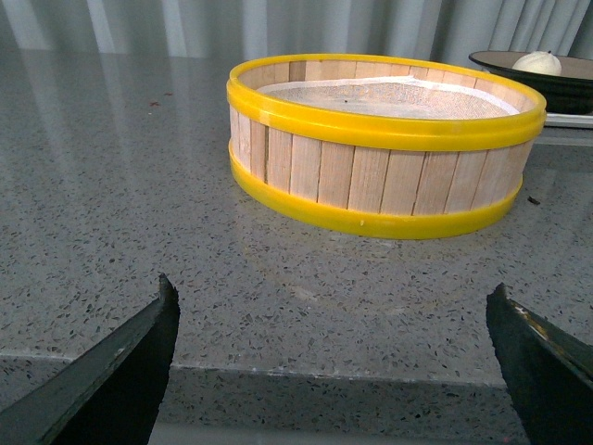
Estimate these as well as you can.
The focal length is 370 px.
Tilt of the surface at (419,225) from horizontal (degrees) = 88
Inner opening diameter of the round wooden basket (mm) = 216
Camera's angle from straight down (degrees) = 58
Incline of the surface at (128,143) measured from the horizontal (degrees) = 0
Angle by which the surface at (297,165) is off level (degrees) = 89
